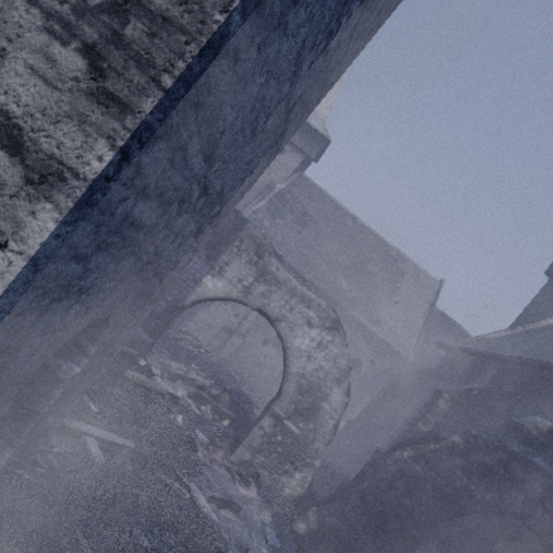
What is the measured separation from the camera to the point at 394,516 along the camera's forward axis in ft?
28.7

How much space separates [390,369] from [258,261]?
21.0m

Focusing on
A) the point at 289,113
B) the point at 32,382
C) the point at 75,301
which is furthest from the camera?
the point at 289,113

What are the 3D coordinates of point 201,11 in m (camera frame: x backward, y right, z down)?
(-1.69, -0.27, -0.91)

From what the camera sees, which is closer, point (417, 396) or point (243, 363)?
point (417, 396)

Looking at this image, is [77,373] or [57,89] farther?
[77,373]

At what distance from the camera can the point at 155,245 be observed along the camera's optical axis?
306 cm

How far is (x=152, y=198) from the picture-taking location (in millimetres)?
2336

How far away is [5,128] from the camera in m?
1.60

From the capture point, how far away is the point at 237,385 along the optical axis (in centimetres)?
1877

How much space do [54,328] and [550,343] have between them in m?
18.6

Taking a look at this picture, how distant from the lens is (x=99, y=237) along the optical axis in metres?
2.05

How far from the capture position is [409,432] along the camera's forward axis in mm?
16169

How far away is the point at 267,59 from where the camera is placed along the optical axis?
2472 millimetres

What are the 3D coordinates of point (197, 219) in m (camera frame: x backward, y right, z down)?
(-3.71, -0.64, -0.43)

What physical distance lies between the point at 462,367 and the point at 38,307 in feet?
64.0

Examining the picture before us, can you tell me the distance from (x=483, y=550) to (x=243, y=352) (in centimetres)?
1821

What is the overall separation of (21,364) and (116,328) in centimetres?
159

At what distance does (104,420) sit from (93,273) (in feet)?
16.7

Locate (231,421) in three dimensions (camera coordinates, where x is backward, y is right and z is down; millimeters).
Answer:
(-12285, -1230, 3826)

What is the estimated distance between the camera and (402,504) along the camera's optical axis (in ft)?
28.8

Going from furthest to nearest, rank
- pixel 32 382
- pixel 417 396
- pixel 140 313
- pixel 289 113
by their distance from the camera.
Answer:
pixel 417 396
pixel 140 313
pixel 289 113
pixel 32 382

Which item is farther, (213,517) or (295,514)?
(295,514)
